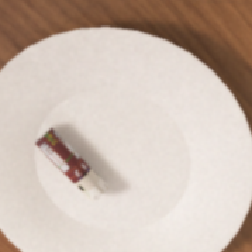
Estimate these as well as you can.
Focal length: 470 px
Q1. For this image, is the plate at (131, 141) less than 37 cm away from the camera? Write 1 for yes and 0 for no.
A1. 1

Q2. Checking: how far is the spot at (131, 7) from my camera right now? Measure in cm. Digits only.
A2. 24.9

Q3. Please tell me the depth of the battery at (70, 165) as seen from the camera. Measure in cm. Digits only.
A3. 26.9

Q4. For this image, is the spot at (31, 189) less than 50 cm away from the camera? Write 1 for yes and 0 for no.
A4. 1

Q5. Roughly how far is the battery at (70, 165) from the plate at (131, 141) in the actual scene? Measure in cm. Digits only.
A5. 3.8

Q6. what depth is the spot at (14, 72) at
Measure in cm. Digits only.
A6. 25.3

Q7. Along the viewing direction, how far away is the spot at (112, 164)? Measure in cm. Digits only.
A7. 28.0

Q8. depth of the spot at (135, 156)
Measure in cm. Digits only.
A8. 27.6

